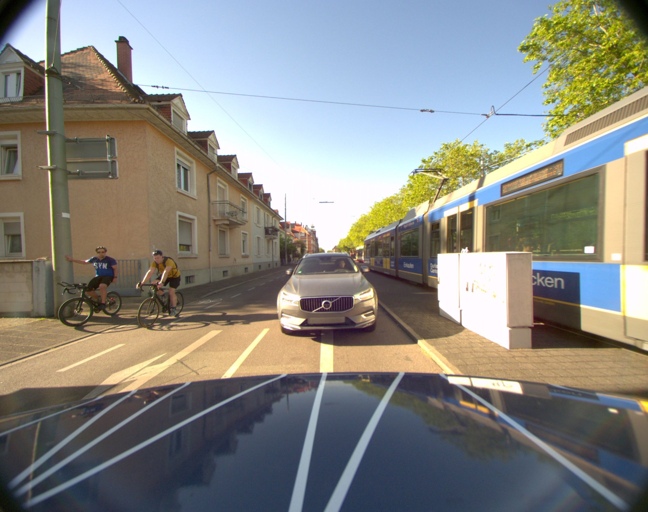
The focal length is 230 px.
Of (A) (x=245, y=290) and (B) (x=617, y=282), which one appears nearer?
(B) (x=617, y=282)

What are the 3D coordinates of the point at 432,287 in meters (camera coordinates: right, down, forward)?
(3.62, 0.96, 7.66)

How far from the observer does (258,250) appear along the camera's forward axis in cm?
2448

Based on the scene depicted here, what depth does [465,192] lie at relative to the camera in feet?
20.5

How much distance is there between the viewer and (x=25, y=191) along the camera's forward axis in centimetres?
919

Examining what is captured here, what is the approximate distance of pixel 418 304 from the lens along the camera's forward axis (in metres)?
6.96

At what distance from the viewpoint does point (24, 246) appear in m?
9.22

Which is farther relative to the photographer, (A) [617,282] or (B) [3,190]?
(B) [3,190]

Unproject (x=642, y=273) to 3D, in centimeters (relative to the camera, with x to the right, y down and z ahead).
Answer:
(384, 18, 275)

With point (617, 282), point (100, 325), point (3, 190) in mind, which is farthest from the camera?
point (3, 190)

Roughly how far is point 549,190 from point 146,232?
12.2 m

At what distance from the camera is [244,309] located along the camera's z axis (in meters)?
7.65

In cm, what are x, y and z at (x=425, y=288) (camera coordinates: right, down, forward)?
(369, 109, 834)

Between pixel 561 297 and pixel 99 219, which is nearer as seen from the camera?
pixel 561 297

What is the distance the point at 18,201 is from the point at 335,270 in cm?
1313

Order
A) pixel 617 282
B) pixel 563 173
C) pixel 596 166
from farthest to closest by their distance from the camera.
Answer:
pixel 563 173 → pixel 596 166 → pixel 617 282

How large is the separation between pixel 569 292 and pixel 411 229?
21.5ft

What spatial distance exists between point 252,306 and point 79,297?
4.27m

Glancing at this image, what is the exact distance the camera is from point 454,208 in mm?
6390

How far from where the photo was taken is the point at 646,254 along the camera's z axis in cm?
264

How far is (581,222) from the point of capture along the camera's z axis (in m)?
3.18

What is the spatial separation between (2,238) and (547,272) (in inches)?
707

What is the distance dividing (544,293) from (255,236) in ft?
73.1
